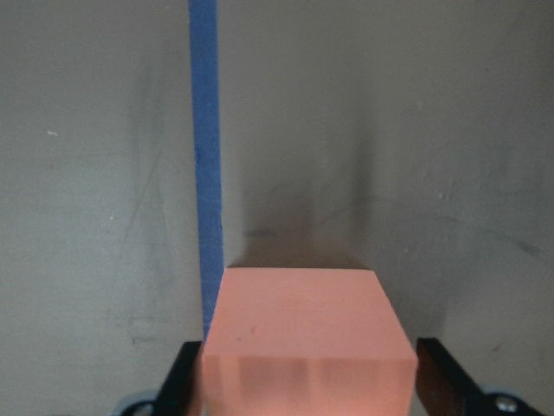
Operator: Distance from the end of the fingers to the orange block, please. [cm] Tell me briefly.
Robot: Around 5 cm to the orange block.
